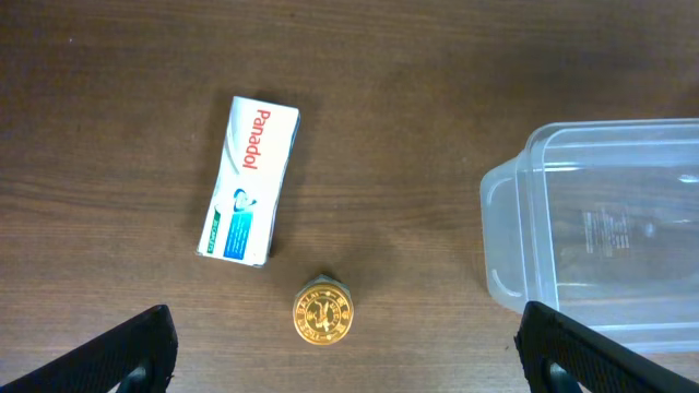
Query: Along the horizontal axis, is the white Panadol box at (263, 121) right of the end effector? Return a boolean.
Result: false
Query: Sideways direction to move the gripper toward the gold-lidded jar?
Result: left
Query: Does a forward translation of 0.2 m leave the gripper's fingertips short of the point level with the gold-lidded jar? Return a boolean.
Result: false
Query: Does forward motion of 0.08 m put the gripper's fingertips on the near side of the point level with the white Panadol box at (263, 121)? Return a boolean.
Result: true
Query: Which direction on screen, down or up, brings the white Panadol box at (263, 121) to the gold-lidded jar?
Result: down
